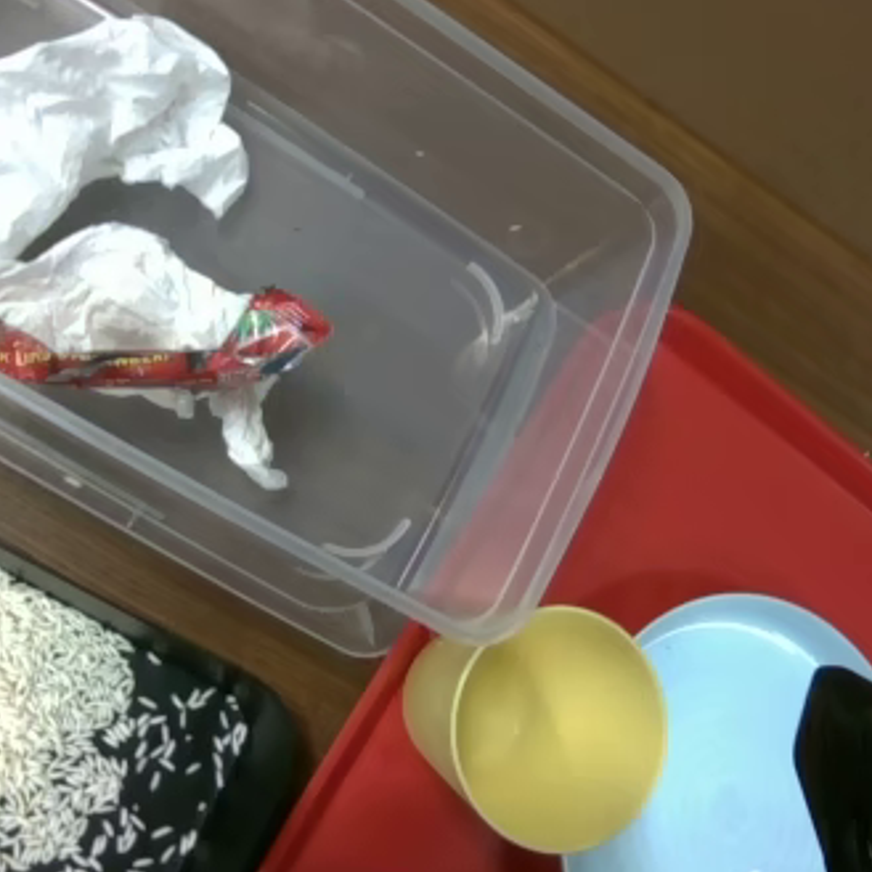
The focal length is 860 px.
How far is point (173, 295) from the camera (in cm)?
29.8
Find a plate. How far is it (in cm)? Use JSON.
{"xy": [738, 648], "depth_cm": 39.5}
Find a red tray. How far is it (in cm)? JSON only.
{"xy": [743, 507], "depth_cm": 41.6}
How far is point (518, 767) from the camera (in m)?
0.310
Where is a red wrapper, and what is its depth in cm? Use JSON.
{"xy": [284, 327], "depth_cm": 30.3}
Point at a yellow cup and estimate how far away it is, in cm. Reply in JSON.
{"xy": [536, 719], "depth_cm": 32.3}
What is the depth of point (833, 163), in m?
0.437
